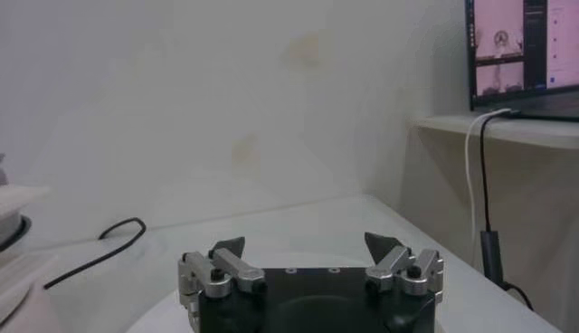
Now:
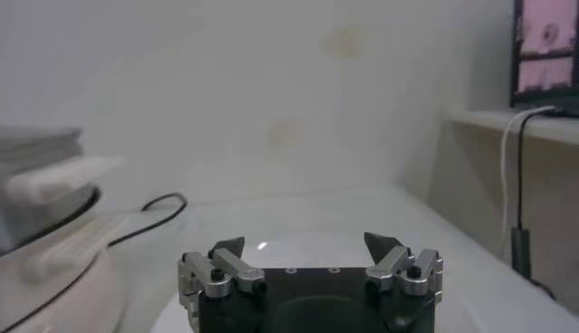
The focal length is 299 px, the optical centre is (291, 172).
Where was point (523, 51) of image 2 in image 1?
[478, 56]
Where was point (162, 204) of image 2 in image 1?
[120, 231]
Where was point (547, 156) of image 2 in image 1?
[509, 157]
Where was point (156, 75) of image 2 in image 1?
[108, 92]
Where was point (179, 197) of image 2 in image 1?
[138, 222]
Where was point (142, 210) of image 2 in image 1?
[99, 238]
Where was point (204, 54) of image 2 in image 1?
[160, 68]
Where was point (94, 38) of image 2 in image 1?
[35, 54]
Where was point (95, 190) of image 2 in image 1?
[23, 221]
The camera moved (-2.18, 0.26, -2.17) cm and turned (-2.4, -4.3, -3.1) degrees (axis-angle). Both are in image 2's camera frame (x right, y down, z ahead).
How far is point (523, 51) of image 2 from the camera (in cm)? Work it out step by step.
Same point in image 1: (478, 56)
Lens distortion: small
Corrected for the turn = (478, 56) rotated by (2.4, 4.3, 3.1) degrees = (521, 46)
Disparity in y = 46 - 51 = -5 px, too small to triangulate
Depth by eye ≈ 57.9 cm
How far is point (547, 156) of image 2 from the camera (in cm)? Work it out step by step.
Same point in image 1: (509, 157)
Lens distortion: small
Corrected for the turn = (509, 157) rotated by (2.4, 4.3, 3.1) degrees = (547, 156)
Disparity in x = 547 - 547 = 0 px, too small to triangulate
Depth by eye ≈ 70.3 cm
